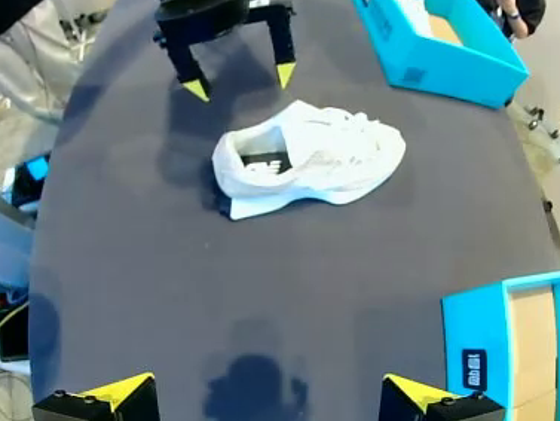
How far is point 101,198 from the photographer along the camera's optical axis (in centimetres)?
43.6

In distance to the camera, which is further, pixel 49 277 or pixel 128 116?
pixel 128 116

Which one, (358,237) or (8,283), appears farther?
(8,283)

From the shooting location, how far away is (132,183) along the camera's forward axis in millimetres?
449

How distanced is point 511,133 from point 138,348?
0.847 m

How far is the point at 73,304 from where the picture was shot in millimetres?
371

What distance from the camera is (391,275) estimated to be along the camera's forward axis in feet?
1.381

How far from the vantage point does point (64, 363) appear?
33.6 centimetres

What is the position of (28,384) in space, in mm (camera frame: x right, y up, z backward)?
(-1141, -717, -899)

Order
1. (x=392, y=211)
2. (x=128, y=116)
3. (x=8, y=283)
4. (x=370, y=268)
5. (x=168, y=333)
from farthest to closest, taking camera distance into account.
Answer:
1. (x=8, y=283)
2. (x=128, y=116)
3. (x=392, y=211)
4. (x=370, y=268)
5. (x=168, y=333)

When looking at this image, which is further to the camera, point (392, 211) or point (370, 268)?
point (392, 211)

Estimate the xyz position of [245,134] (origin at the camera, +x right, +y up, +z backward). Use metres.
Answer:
(-0.043, 0.098, -0.394)

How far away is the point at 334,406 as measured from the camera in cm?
34.7

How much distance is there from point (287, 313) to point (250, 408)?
0.137 meters

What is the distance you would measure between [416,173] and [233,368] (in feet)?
1.359

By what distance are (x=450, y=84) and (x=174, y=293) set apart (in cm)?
63.6

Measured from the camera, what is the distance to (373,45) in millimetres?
613

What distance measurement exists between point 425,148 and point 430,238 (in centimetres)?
17.2

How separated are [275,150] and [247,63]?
246mm

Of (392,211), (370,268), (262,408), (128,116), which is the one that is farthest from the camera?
(128,116)

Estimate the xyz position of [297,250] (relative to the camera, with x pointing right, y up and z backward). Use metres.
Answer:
(0.024, -0.055, -0.425)

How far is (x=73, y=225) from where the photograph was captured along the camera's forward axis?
417mm

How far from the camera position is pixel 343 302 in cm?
40.2
